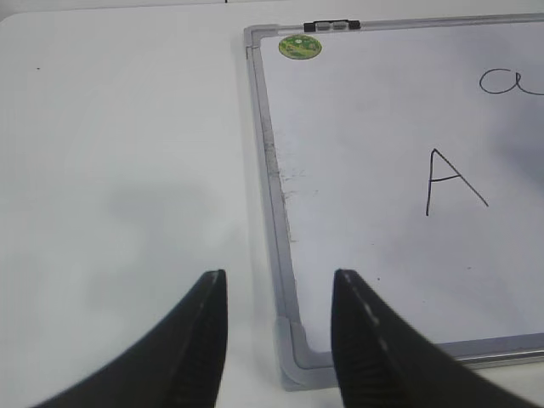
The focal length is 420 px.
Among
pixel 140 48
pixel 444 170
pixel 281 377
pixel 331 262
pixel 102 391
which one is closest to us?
pixel 102 391

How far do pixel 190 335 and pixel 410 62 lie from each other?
1.655 feet

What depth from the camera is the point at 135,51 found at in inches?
20.75

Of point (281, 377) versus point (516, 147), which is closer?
point (281, 377)

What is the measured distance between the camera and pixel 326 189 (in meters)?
0.388

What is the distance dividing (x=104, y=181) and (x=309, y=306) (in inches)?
8.78

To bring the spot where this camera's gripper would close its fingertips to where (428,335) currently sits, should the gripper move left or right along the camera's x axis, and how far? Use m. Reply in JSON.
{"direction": "right", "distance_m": 0.111}

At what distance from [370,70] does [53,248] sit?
386 millimetres

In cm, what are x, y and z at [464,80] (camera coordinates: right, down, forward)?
(22.4, -12.8, 49.2)

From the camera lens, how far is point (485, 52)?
0.528 meters

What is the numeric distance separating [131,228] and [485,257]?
297 mm

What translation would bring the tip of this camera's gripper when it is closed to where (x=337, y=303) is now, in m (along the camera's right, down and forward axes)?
(0.015, -0.002, -0.012)

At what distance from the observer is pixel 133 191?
15.24 inches

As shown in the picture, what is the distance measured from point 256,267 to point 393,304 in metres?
0.110

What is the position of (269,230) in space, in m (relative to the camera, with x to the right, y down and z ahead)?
(-0.002, 0.035, 0.359)

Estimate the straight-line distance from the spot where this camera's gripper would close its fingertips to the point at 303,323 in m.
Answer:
0.200

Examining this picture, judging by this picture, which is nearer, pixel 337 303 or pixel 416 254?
pixel 337 303

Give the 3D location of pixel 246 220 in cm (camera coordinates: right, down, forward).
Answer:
(-2.2, 2.7, 36.8)

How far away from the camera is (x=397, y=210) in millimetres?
374

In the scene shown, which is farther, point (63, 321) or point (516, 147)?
point (516, 147)

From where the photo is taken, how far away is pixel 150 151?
1.374 feet

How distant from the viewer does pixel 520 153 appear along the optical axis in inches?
16.46

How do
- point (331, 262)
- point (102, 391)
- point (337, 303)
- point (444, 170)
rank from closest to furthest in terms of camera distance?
1. point (102, 391)
2. point (337, 303)
3. point (331, 262)
4. point (444, 170)

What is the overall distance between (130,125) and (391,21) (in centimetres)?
37.4

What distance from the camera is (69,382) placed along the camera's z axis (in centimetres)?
28.4

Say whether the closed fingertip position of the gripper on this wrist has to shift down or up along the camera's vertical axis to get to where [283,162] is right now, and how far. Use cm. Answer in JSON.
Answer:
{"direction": "up", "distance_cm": 5.9}

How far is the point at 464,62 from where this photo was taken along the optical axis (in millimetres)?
513
